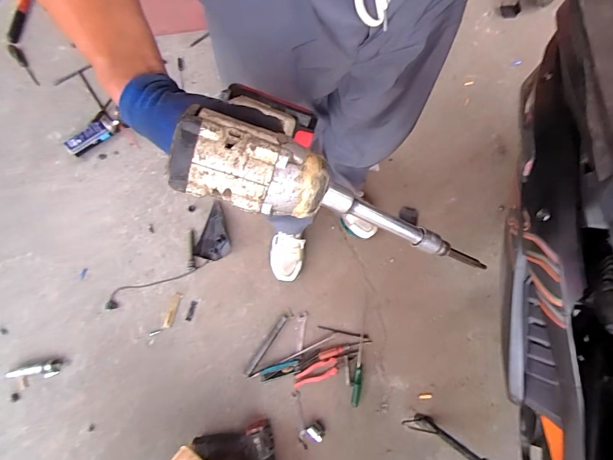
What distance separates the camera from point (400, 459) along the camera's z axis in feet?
2.704

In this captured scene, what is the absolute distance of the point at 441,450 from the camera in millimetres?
826

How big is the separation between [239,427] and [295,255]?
0.449 meters

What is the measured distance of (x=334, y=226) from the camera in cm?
103.9

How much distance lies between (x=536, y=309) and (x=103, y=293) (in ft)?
3.290

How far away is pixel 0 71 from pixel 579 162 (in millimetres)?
1534

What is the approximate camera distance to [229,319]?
969mm

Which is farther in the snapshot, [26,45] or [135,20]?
[26,45]

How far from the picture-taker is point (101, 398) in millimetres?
869

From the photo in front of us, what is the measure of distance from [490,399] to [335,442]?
40.6 cm

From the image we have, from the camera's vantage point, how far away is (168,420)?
862mm

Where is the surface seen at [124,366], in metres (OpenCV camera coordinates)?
(-0.463, 0.348, 0.900)

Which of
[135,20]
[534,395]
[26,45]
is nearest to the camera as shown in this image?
[135,20]

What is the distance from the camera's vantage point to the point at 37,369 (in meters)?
0.869

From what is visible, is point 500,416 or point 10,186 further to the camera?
point 10,186

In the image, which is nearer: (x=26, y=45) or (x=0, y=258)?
(x=0, y=258)

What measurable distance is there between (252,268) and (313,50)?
0.692 m

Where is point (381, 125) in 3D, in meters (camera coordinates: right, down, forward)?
(0.158, -0.216, 0.714)

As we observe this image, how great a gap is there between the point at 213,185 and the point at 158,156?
3.161ft

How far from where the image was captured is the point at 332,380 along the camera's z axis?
90.4 centimetres

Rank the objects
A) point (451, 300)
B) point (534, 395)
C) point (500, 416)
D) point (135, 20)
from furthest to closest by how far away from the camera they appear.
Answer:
1. point (451, 300)
2. point (500, 416)
3. point (534, 395)
4. point (135, 20)

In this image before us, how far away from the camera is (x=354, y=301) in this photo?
38.46 inches

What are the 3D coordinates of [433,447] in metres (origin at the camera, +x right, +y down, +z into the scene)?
(0.309, 0.527, 0.828)
